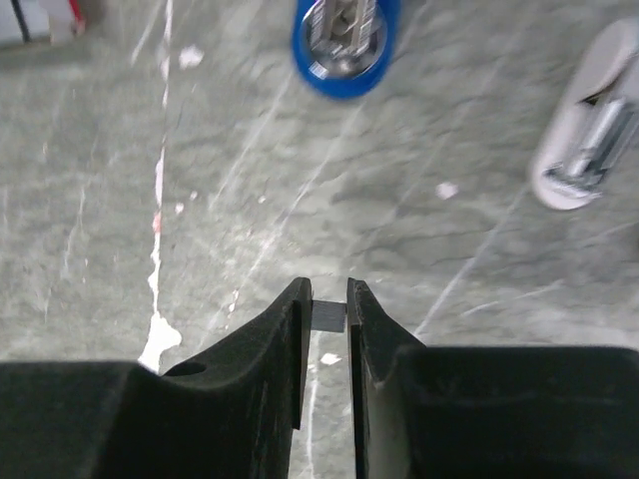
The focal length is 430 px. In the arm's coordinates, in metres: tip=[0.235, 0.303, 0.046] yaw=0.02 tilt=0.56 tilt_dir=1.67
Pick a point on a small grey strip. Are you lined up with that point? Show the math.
Small grey strip: at (329, 315)
Where the gripper would land: (338, 252)
Gap right in the image: about 0.001 m
Gap up in the image: about -0.009 m
Image right, in the arm's axes = (cos(yaw), sin(yaw)) = (cos(0.02), sin(0.02)) = (1.000, 0.020)
Image up, in the arm's axes = (-sin(yaw), cos(yaw)) = (-0.020, 1.000)
Move = gap right * image right + gap up * image up = 0.001 * (1.000, 0.020) + (-0.009) * (-0.020, 1.000) = (0.001, -0.009) m
New position = tip + move = (0.235, 0.303) + (0.001, -0.009) = (0.236, 0.294) m
Distance to move = sqrt(0.001^2 + (-0.009)^2) = 0.009 m
Lined up (within 0.02 m)? 0.009 < 0.02, so yes
